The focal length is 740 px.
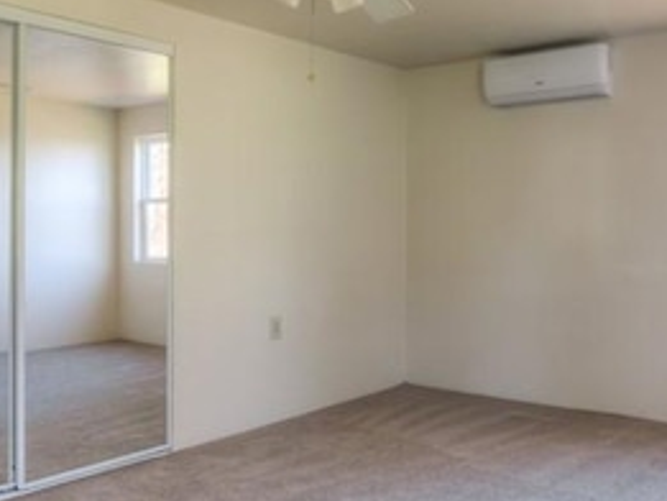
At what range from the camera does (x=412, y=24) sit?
422cm

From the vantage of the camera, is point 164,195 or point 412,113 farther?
point 412,113

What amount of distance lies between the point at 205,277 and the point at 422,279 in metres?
1.94

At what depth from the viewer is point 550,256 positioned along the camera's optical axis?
4.86 m

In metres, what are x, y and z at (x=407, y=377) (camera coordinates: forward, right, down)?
(5.61, 0.57, 0.95)

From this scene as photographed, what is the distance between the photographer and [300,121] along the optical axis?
4743mm

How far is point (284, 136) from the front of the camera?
4645 millimetres

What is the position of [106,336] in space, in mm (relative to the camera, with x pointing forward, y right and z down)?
(4307, -1282, 481)

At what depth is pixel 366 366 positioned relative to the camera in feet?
17.4

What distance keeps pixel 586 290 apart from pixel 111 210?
116 inches

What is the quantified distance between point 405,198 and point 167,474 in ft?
9.12

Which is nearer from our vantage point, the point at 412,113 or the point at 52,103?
the point at 52,103

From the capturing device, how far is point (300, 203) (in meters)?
4.77

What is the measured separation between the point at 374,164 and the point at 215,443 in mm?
2255

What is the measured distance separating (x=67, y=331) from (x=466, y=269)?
2672mm

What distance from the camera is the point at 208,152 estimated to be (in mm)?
4175

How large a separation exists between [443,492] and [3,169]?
99.2 inches

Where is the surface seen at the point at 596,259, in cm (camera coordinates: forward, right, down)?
(466, 169, 5)

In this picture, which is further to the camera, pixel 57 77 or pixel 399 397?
pixel 399 397

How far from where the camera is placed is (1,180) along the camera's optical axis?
356cm

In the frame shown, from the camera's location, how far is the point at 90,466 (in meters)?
3.70
